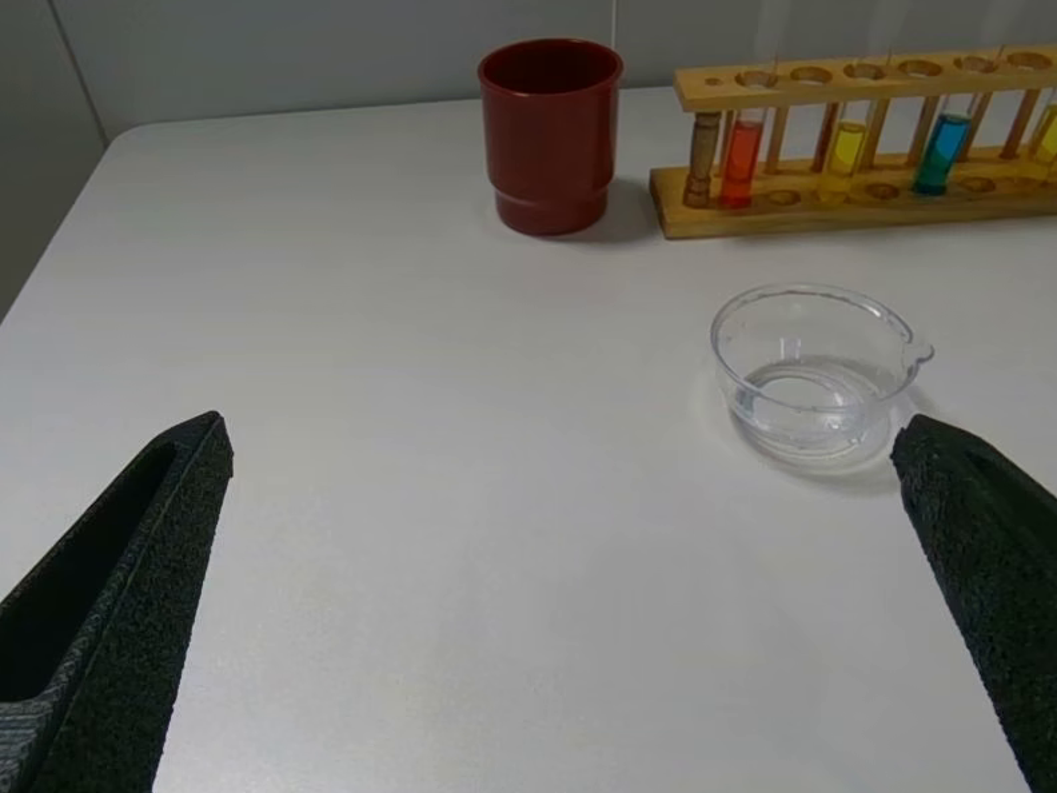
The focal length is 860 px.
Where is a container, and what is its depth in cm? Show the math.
Location: (818, 353)
Opposite edges: (719, 312), (889, 418)
Span in pixels = √((889 - 719)² + (418 - 312)²) = 200 px
Real span ≈ 10.3 cm
Distance from the camera = focal length · real span / span in pixels = 860 · 10.3 / 200 = 44.3 cm
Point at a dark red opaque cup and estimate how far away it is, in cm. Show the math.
Location: (546, 179)
Opposite edges: (485, 136), (614, 136)
Span in pixels = 614 - 485 = 129 px
Real span ≈ 7.4 cm
Distance from the camera = focal length · real span / span in pixels = 860 · 7.4 / 129 = 49.3 cm
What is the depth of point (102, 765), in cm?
8.2
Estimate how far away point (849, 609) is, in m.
0.328
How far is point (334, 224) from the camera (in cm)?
55.5
